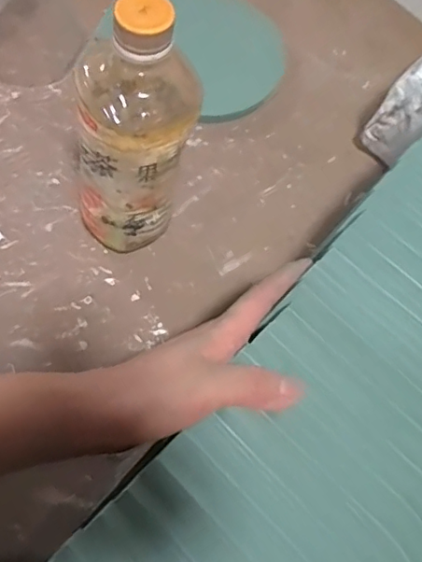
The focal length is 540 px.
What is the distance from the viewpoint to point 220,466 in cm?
27.4

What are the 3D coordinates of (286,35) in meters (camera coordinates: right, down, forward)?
(0.070, -0.234, 0.518)

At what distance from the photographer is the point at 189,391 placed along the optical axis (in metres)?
0.266

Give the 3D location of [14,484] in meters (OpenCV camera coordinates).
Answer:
(-0.133, 0.137, 0.351)

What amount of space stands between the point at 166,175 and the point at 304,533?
20.9 centimetres

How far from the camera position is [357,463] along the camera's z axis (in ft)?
0.922

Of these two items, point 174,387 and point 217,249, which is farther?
point 217,249

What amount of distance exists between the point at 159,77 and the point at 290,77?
0.261 m

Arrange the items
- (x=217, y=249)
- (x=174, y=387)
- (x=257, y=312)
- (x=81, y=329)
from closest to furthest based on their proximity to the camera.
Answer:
(x=174, y=387)
(x=257, y=312)
(x=81, y=329)
(x=217, y=249)

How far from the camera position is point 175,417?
0.267 metres

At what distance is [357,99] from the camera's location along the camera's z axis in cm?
51.2

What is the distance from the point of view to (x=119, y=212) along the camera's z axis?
35.7 cm

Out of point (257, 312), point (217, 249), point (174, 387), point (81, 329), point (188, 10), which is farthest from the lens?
point (188, 10)

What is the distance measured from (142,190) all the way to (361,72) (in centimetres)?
29.9

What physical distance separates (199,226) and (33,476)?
0.227m

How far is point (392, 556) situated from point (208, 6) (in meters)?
0.459

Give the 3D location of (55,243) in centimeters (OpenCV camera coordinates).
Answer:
(-12.6, -3.1, 41.9)

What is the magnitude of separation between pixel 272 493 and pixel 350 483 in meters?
0.039

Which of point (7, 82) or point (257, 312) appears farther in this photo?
point (7, 82)

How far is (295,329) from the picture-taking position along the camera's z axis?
30.7 cm

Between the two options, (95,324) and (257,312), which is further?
(95,324)

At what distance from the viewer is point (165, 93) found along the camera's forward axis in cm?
28.4

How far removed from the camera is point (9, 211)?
423mm
